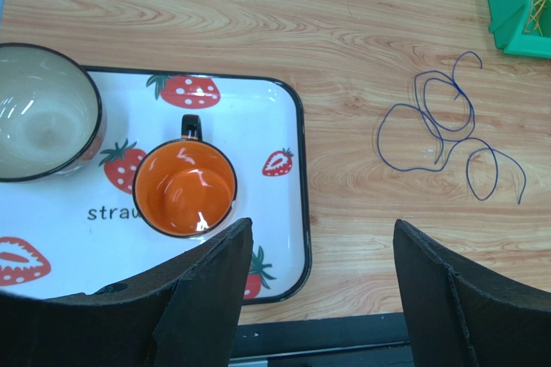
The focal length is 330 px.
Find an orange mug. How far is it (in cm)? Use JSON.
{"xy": [185, 187], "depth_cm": 36.4}
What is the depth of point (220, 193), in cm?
36.9
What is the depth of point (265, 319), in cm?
36.7
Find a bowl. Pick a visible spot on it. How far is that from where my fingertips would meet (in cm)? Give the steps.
Where the fingertips would meet: pixel (322, 228), depth: about 14.9 cm
Bowl: pixel (39, 123), depth: about 33.5 cm
Ahead = object depth - fingertip depth = 33.5 - 14.9 = 18.6 cm
Right of the fingertips: about -29.1 cm
Down from the fingertips: about -8.4 cm
Distance = sqrt(ahead^2 + right^2 + down^2) = sqrt(18.6^2 + (-29.1)^2 + (-8.4)^2) = 35.5 cm
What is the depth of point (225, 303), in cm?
10.7
